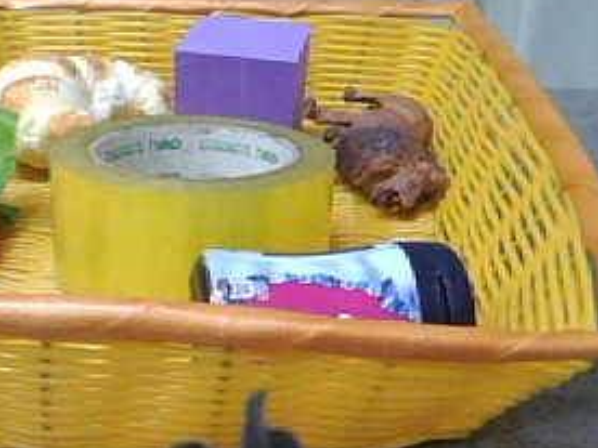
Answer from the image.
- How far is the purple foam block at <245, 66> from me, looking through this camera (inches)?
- approx. 19.8 in
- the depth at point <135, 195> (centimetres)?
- approx. 36.1 cm
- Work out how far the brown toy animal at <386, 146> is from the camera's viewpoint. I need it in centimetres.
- approx. 48.4 cm
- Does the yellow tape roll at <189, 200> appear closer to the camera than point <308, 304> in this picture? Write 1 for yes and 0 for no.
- 0
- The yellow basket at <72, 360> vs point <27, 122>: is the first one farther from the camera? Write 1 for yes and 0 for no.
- 0
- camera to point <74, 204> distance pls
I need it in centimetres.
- approx. 37.8 cm
